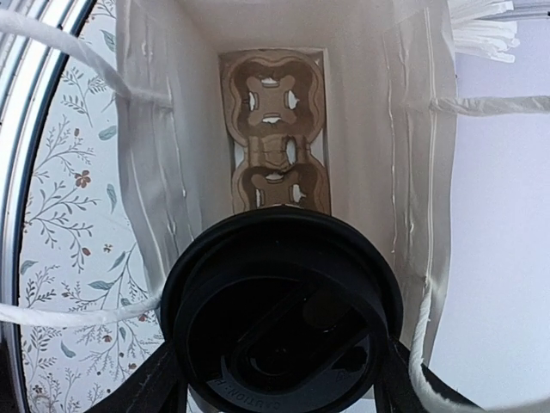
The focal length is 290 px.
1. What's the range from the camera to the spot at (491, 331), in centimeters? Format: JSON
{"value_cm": 44.2}
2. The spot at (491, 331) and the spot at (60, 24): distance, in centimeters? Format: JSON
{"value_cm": 82.8}
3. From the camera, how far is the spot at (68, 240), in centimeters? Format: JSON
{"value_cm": 26.0}
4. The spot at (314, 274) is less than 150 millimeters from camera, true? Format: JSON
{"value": true}
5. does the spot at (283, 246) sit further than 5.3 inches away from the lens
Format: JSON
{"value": false}
